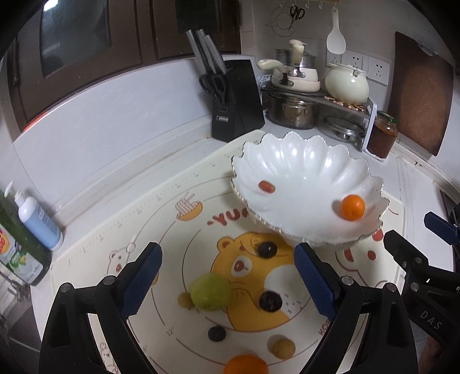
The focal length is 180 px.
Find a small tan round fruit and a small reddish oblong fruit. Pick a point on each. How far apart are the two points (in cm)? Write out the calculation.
Small tan round fruit: pixel (184, 299), depth: about 18.4 cm
Small reddish oblong fruit: pixel (266, 186), depth: about 31.7 cm
Gap in the image plane: about 18.8 cm
Depth gap = 31.7 - 18.4 = 13.3 cm
Straight-line distance = sqrt(gap in the image plane^2 + depth gap^2) = sqrt(18.8^2 + 13.3^2) = 23.0 cm
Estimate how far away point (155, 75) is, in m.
0.328
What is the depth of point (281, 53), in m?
0.425
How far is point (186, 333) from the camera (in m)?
0.166
